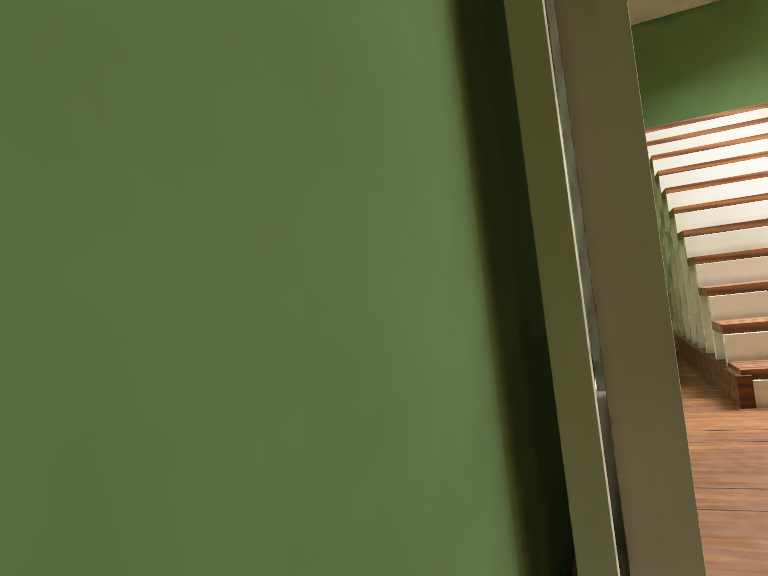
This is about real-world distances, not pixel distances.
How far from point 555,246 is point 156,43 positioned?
1.568 feet

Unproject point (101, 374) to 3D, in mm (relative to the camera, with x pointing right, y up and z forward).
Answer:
(-65, -20, 121)

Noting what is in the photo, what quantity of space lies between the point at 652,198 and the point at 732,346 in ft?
6.204

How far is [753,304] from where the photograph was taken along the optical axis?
89.52 inches

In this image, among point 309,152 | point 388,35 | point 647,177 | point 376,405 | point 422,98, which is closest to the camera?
point 309,152

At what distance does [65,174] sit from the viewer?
119 millimetres

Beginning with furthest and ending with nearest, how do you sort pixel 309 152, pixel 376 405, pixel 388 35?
1. pixel 388 35
2. pixel 376 405
3. pixel 309 152

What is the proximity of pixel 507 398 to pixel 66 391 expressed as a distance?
52.0 centimetres

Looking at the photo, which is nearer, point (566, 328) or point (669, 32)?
point (566, 328)

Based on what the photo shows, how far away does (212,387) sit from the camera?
154 mm

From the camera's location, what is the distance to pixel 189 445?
5.62 inches

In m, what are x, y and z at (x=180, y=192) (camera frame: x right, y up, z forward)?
(-0.059, 0.028, 0.152)

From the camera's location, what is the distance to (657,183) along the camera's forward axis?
11.722 feet

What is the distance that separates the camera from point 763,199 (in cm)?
281.5

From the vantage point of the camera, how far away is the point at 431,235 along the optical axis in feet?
1.259

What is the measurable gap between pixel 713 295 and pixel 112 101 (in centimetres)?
269.2

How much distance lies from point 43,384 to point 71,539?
0.108 feet

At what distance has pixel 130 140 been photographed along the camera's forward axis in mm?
137

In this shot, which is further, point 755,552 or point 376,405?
point 755,552

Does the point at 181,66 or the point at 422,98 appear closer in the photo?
the point at 181,66

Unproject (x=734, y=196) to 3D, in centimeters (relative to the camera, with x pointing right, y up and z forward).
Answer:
(202.4, 52.8, 303.6)

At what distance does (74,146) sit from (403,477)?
22.2cm

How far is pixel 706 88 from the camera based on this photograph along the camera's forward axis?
515.6cm
